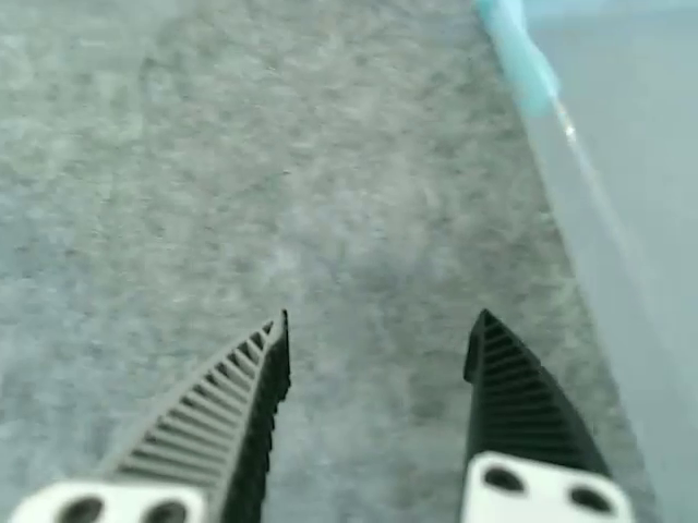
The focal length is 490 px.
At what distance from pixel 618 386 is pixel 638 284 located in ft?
0.13

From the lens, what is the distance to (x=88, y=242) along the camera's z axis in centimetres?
19.7

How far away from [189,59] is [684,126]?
211 mm

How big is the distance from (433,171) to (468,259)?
3.9cm

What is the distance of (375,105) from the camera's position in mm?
208

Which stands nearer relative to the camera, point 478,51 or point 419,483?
point 419,483

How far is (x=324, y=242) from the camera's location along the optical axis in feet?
0.64

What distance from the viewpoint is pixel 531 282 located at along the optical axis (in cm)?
18.9

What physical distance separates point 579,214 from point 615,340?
5.0 centimetres

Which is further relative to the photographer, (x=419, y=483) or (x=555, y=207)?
(x=555, y=207)

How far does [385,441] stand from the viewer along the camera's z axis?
0.18 m

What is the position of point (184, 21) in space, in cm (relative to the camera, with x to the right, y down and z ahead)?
(-7.2, -10.7, 22.0)

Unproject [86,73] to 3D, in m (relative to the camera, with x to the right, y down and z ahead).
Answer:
(-0.113, -0.082, 0.215)

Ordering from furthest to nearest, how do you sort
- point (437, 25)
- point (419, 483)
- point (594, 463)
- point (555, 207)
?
point (437, 25), point (555, 207), point (419, 483), point (594, 463)

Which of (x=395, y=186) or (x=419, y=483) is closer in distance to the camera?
(x=419, y=483)

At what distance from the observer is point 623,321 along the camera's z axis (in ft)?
0.61

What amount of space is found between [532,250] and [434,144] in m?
0.06

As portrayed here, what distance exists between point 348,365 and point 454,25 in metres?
0.15

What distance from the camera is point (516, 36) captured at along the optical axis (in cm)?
20.1

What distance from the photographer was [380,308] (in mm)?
189

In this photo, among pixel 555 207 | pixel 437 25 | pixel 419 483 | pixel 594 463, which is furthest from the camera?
pixel 437 25

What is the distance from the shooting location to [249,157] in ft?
0.67

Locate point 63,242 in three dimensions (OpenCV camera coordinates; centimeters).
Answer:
(-11.3, -0.8, 19.8)
